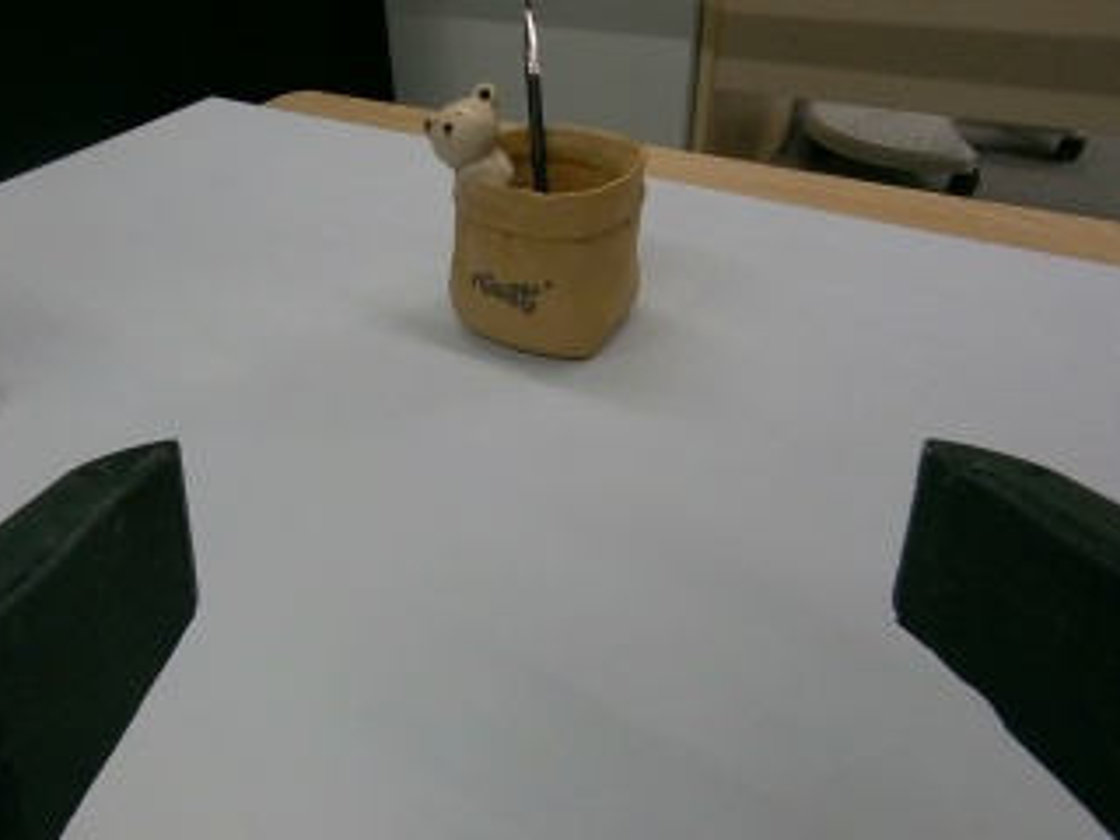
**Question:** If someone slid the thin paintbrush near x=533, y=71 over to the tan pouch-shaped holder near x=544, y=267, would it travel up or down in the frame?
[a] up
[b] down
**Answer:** [b]

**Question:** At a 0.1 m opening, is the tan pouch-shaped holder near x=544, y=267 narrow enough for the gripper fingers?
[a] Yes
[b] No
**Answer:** [a]

